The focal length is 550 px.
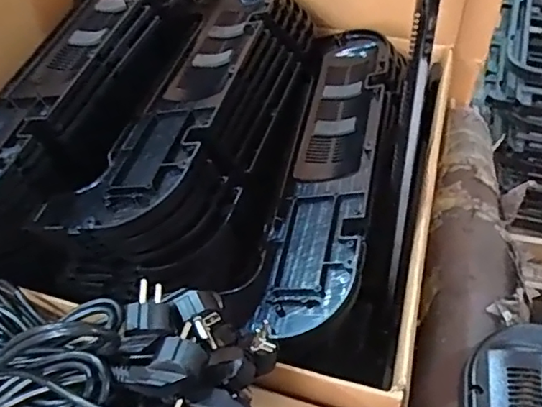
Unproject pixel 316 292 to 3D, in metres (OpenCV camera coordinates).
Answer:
(0.045, 0.087, 0.542)

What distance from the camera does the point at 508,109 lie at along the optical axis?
1374mm

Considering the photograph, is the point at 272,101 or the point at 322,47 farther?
the point at 322,47

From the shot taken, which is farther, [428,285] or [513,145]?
[513,145]

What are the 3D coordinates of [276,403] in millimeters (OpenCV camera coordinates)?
(5, 185, 513)

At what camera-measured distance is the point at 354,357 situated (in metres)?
0.596

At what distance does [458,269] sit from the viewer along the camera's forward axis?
0.664 meters

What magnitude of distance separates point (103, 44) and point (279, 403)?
0.439 m

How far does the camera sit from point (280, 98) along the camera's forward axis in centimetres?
68.9

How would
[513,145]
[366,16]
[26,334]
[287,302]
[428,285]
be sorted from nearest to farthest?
[26,334] → [287,302] → [428,285] → [366,16] → [513,145]

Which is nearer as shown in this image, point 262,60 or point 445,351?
point 445,351

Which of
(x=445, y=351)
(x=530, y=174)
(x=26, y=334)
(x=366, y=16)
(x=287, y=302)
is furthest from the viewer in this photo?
(x=530, y=174)

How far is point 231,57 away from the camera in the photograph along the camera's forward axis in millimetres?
689

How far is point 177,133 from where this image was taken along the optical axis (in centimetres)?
58.8

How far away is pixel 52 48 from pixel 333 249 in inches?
17.24

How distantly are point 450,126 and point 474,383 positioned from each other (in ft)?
1.358

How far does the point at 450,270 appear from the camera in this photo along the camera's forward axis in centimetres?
67.0

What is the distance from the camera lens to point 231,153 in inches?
23.81

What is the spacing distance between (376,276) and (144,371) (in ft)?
1.059

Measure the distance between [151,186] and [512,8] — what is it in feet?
4.626

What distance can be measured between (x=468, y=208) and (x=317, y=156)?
0.214 meters

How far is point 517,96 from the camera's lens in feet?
4.405

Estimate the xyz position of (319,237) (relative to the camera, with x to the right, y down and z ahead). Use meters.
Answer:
(0.051, 0.036, 0.579)
